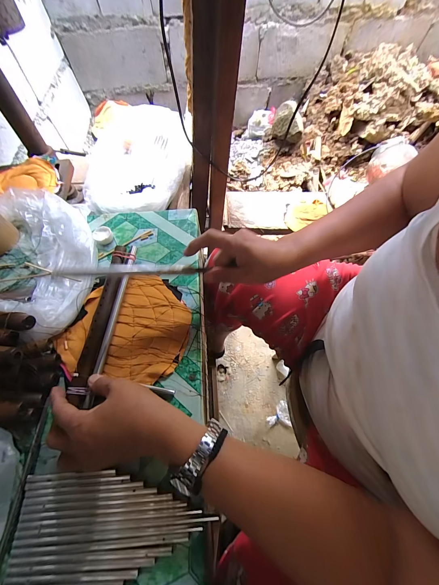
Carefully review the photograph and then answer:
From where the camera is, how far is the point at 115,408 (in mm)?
237

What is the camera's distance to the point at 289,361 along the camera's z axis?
458 millimetres

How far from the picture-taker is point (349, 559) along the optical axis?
0.182 m

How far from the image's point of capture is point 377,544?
0.610ft

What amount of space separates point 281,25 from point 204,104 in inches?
40.84

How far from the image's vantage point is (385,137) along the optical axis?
1109mm

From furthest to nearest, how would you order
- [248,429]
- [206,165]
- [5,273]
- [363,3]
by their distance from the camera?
[363,3], [248,429], [206,165], [5,273]

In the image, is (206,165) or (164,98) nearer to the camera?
(206,165)

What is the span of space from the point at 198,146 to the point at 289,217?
16.89 inches

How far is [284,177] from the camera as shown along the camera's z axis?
1173mm

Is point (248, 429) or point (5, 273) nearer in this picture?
point (5, 273)

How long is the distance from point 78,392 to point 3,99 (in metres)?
0.643

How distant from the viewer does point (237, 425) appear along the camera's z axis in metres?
0.804

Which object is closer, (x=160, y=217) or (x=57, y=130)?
(x=160, y=217)

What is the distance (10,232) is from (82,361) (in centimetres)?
28.6

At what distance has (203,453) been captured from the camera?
0.222 meters

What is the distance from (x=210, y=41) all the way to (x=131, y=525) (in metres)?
0.709

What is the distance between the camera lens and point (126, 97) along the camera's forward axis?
3.980ft

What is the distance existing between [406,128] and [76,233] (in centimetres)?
144.8

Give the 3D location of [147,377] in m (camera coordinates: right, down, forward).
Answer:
(-0.092, 0.110, 0.308)

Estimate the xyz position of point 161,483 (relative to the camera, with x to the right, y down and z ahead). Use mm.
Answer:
(-63, 205, 258)

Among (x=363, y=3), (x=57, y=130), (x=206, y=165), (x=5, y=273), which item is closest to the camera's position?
(x=5, y=273)

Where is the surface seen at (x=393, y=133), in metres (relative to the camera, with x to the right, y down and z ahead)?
(0.799, -0.730, 1.103)
